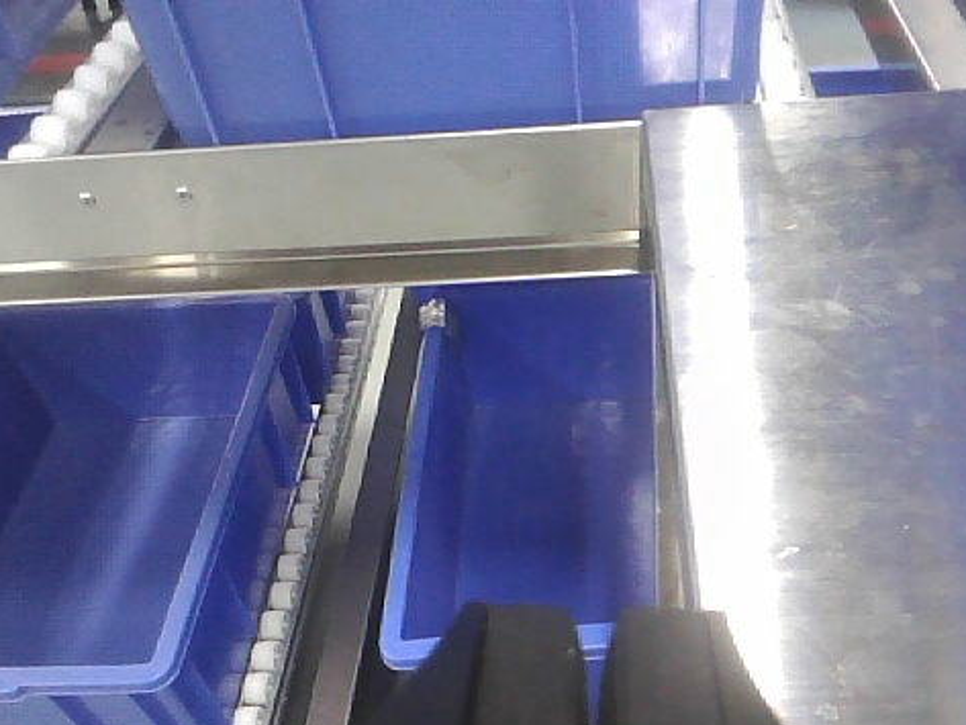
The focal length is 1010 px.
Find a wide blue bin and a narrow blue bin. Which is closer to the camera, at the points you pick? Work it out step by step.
Wide blue bin: at (246, 70), depth ≈ 52.3 cm
Narrow blue bin: at (527, 505), depth ≈ 104.1 cm
Depths: 52.3 < 104.1
Closer to the camera: wide blue bin
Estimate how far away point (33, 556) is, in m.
1.01
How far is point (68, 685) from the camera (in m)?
0.74
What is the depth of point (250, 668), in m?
0.93
